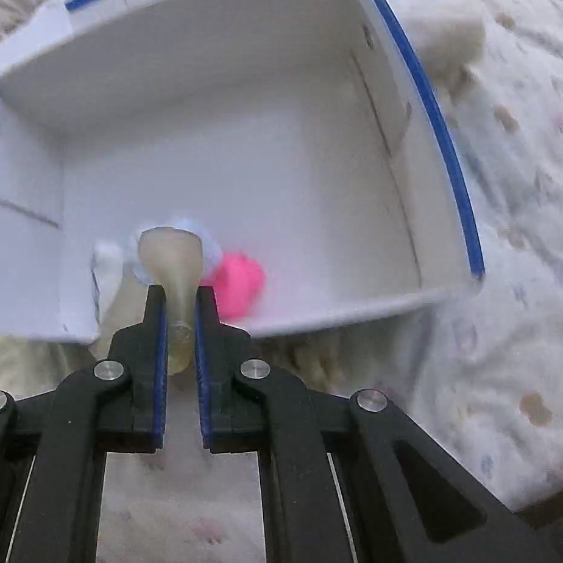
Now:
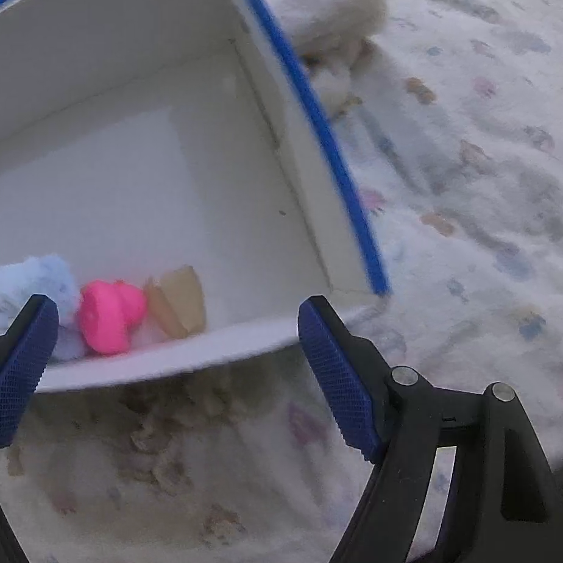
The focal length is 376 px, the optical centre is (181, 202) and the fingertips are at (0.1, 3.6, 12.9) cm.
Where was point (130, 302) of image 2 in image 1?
[252, 275]
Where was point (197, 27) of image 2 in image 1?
[325, 38]
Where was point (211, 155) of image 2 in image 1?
[330, 154]
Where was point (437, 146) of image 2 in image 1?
[517, 170]
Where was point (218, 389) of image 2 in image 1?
[325, 357]
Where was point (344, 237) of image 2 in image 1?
[448, 233]
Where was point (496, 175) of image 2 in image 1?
[562, 202]
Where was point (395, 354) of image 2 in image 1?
[468, 342]
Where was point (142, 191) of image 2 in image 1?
[265, 179]
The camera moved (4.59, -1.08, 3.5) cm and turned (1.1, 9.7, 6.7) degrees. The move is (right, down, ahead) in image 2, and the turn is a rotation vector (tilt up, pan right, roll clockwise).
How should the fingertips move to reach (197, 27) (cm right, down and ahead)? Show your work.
In image 1: (325, 38)
Lens distortion: too large to triangulate
Estimated depth ≈ 27.3 cm
Right of the camera ≈ 1.3 cm
Down from the camera ≈ -13.8 cm
Offset = (right, down, depth) − fingertips = (1.3, -13.8, 27.3) − (0.1, 3.6, 12.9) = (1.2, -17.4, 14.4) cm
If I closed now, would that point be between the fingertips? no
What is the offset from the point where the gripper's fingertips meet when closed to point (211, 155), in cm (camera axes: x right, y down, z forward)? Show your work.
In image 1: (330, 154)
Lens distortion: too large to triangulate
Estimated depth ≈ 27.4 cm
Right of the camera = (x − centre x) × depth ÷ focal length = (211 − 181) × 27.4 ÷ 376 = 2.2 cm
Down from the camera = (y − centre y) × depth ÷ focal length = (155 − 202) × 27.4 ÷ 376 = -3.4 cm
Offset = (right, down, depth) − fingertips = (2.2, -3.4, 27.4) − (0.1, 3.6, 12.9) = (2.1, -7.0, 14.5) cm
If I closed now, would that point be between the fingertips? no
